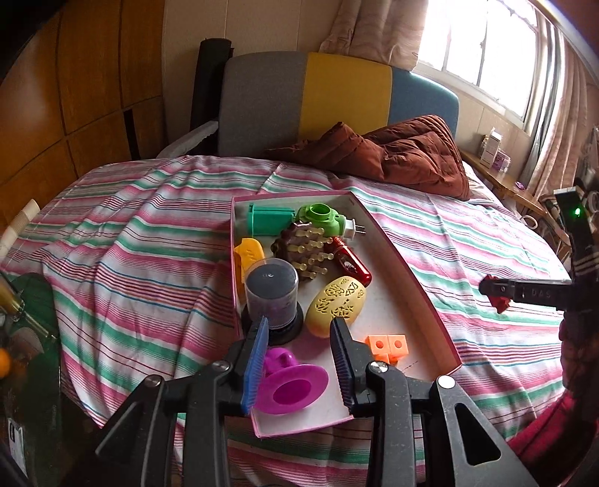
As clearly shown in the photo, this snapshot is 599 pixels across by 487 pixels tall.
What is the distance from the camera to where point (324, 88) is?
2.502 ft

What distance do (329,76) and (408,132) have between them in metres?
0.452

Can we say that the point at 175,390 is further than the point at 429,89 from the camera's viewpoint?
No

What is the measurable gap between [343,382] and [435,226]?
1.329 ft

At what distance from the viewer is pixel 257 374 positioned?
0.086 meters

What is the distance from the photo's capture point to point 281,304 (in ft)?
0.557

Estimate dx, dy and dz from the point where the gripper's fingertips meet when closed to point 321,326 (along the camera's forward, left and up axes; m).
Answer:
(0.061, -0.021, -0.021)

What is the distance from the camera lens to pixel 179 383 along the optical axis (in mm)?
70

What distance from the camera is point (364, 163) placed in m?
0.435

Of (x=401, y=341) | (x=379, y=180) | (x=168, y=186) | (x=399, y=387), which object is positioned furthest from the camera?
(x=379, y=180)

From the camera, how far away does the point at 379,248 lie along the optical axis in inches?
11.44

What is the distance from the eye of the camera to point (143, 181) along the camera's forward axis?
0.403 m

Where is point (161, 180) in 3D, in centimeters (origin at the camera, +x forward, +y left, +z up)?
(41.7, 29.7, 17.8)

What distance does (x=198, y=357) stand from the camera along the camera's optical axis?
184mm

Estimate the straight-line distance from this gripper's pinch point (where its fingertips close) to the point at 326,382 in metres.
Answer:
0.065

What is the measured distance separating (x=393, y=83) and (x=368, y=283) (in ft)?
3.255

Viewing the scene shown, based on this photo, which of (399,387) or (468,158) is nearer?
(399,387)

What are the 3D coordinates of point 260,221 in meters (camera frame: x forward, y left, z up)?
(0.283, 0.046, 0.050)

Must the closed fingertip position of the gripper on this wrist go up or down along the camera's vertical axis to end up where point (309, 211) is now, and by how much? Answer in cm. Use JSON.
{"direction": "up", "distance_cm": 9.7}

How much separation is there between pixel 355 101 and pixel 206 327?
0.997m

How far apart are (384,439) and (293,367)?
0.321 ft

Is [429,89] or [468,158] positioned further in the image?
[468,158]

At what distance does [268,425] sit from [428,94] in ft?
4.014

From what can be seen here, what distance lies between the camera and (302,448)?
0.455 feet

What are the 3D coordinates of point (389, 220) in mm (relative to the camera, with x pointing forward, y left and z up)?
(363, -156, 70)

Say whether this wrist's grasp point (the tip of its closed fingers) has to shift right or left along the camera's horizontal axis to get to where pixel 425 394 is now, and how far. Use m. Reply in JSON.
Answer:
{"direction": "right", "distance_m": 0.047}

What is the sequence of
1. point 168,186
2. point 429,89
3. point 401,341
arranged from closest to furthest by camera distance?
point 401,341 < point 168,186 < point 429,89
